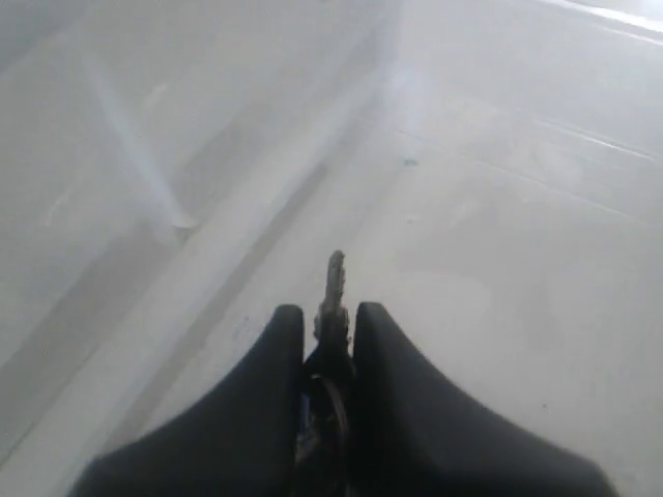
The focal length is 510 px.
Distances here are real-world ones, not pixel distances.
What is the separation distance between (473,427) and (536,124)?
0.307m

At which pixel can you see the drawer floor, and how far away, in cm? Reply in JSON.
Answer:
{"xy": [497, 207], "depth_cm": 30.9}

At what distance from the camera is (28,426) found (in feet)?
0.924

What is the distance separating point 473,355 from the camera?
0.264m

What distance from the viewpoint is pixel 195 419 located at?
0.071 meters

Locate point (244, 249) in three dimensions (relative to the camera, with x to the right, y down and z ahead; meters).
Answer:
(-0.053, 0.015, 0.321)

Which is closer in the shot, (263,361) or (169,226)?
(263,361)

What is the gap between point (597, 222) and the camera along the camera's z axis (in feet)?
0.960

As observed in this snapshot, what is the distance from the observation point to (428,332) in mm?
274

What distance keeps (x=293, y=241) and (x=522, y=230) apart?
0.448ft

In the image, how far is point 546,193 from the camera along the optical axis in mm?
308

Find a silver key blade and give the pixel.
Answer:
(332,283)

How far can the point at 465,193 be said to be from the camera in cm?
31.8

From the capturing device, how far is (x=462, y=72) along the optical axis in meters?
0.379

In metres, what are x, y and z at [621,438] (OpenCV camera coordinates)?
(0.133, 0.097, 0.235)

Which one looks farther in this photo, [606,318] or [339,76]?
[339,76]

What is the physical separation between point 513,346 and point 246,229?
6.81 inches

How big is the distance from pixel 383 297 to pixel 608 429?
4.83 inches

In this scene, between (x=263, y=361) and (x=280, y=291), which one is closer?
(x=263, y=361)
